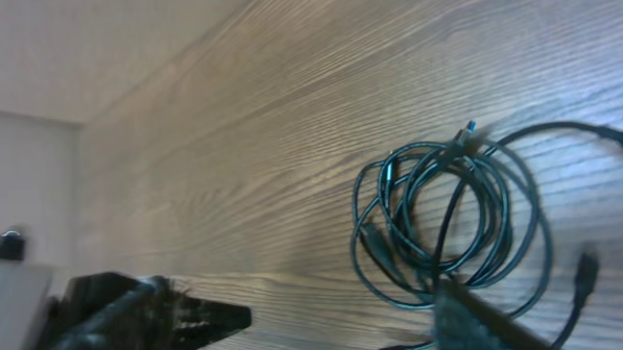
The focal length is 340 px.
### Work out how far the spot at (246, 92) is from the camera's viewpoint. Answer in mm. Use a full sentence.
The distance between the lens and the spot at (246, 92) is 466 mm.

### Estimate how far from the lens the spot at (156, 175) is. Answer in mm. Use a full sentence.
The z-distance from the camera to the spot at (156, 175) is 612 mm.

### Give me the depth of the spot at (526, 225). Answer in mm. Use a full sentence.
Measured from the camera, the spot at (526, 225) is 254 mm away.

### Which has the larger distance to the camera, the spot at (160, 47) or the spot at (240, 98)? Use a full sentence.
Of the spot at (160, 47) and the spot at (240, 98), the more remote from the camera is the spot at (160, 47).

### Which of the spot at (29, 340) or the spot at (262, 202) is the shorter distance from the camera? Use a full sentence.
Between the spot at (29, 340) and the spot at (262, 202), the one that comes first in depth is the spot at (29, 340).

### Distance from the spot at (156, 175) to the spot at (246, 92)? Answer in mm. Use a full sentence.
The spot at (156, 175) lies at a distance from the spot at (246, 92) of about 268 mm.

